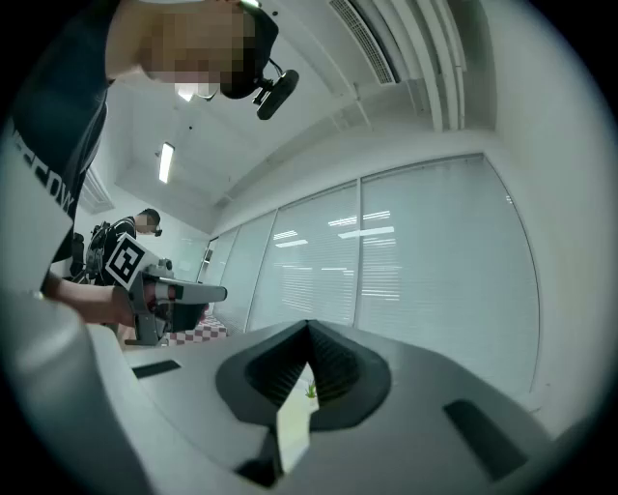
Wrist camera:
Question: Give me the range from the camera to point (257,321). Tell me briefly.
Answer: About 1.24 meters from the camera.

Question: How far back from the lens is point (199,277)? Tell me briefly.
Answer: 2.88 meters.

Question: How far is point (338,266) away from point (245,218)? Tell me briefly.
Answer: Looks like 1.87 meters.

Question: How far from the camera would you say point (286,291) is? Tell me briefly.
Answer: 1.20 meters, roughly.

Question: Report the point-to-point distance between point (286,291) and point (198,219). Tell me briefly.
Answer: Just about 3.32 meters.

